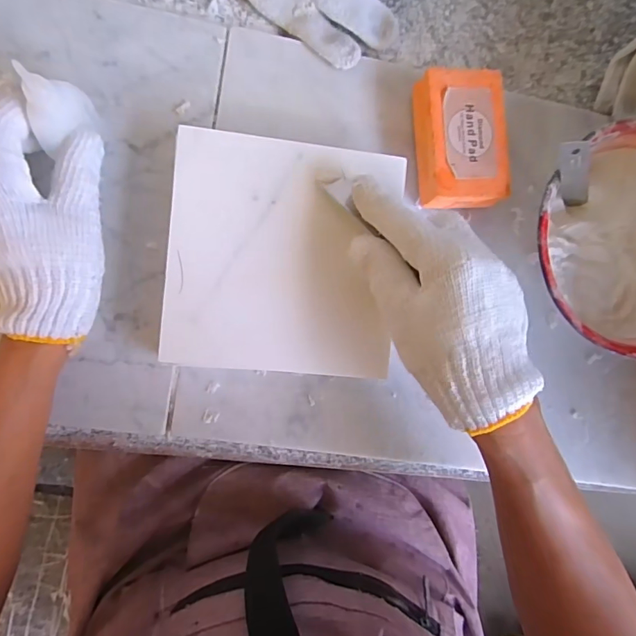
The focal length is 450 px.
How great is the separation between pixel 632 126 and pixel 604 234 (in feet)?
0.25

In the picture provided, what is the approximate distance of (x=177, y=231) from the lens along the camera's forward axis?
287 mm

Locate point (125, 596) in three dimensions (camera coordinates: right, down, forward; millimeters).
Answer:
(-159, 230, 361)

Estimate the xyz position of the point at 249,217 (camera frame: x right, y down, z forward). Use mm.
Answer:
(-46, -66, 295)

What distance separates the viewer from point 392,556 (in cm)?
40.9

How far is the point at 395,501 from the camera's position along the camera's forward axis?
41.3 cm

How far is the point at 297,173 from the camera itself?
0.30 metres

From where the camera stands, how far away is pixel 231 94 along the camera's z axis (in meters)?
0.33

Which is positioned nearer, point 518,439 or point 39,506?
point 518,439

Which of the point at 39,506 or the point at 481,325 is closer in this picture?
the point at 481,325

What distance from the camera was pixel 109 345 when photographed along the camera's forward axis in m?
0.32

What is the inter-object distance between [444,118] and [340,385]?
208 mm

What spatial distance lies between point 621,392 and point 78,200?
436mm

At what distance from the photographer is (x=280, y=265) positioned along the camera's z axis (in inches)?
11.68

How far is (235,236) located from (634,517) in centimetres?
147.0

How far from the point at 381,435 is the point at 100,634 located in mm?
283

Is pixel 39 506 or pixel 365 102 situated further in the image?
pixel 39 506

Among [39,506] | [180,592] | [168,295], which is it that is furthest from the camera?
[39,506]

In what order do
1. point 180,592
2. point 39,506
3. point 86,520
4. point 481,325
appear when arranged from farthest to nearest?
point 39,506 > point 86,520 > point 180,592 > point 481,325

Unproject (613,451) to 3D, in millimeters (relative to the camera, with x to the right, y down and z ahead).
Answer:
(247, 112, 377)

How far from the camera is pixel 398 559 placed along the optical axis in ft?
1.34

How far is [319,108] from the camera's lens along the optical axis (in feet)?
1.13

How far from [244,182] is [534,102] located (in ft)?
0.85
